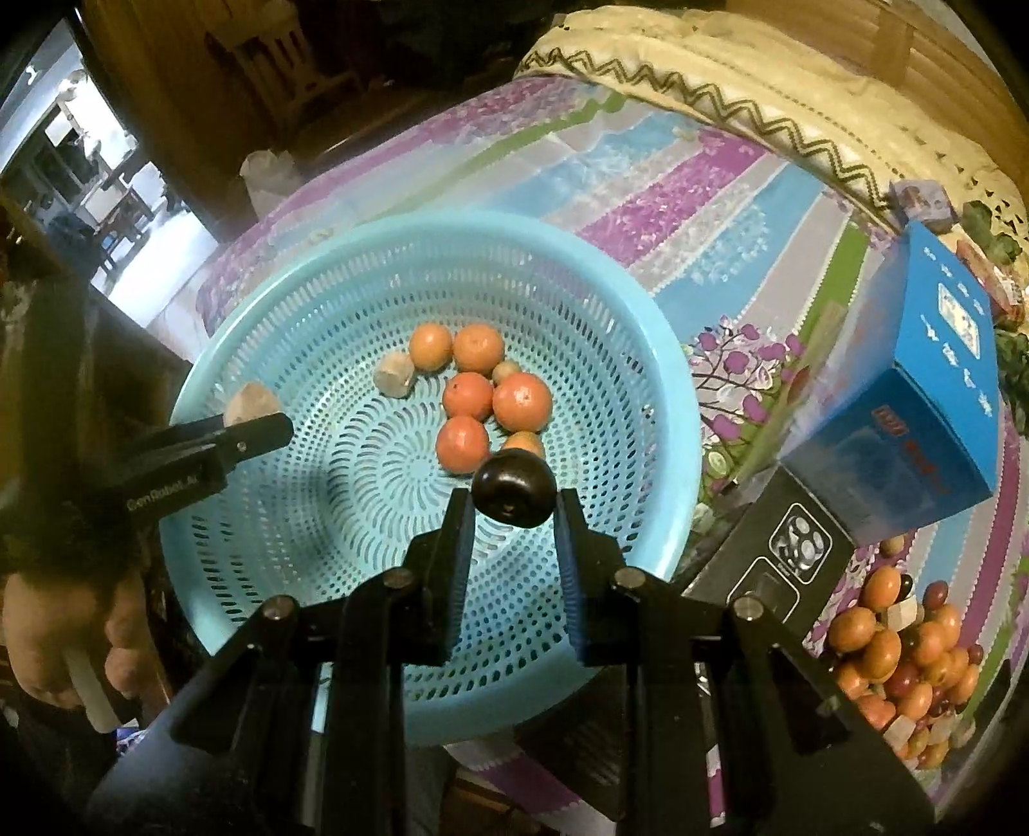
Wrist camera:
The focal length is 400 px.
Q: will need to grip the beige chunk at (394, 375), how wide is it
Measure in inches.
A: roughly 1.4 in
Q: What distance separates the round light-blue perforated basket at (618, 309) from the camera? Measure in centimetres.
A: The round light-blue perforated basket at (618, 309) sits about 22.4 cm away.
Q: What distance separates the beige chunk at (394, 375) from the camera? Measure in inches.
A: Somewhere near 12.2 in.
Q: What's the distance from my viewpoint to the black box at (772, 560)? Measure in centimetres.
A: Around 14.7 cm.
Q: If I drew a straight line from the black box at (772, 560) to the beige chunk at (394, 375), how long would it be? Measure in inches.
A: ~11.4 in
